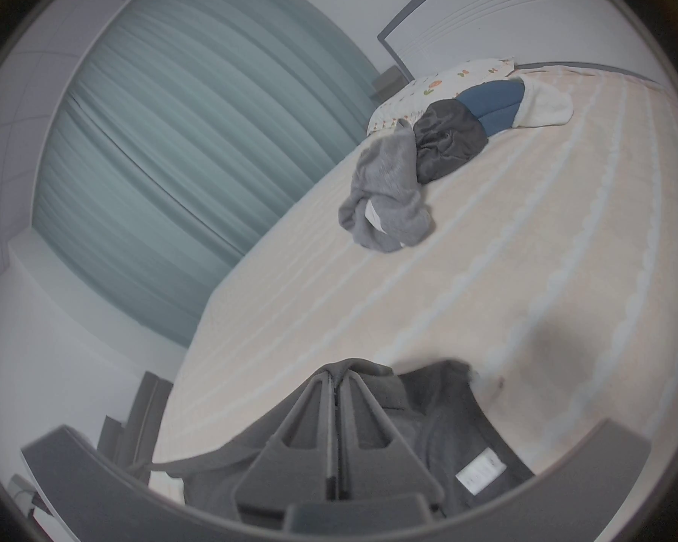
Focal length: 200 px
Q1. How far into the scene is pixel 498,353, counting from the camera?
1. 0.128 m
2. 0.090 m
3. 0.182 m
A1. 1.

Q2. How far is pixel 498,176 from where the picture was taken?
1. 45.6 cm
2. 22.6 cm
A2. 2.

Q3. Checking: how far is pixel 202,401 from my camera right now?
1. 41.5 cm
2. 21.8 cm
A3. 1.

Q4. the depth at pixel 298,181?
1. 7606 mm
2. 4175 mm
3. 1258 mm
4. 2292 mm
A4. 3.

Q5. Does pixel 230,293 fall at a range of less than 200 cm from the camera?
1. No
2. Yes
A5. 2.

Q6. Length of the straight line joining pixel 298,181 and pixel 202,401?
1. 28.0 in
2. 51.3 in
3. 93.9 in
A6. 2.

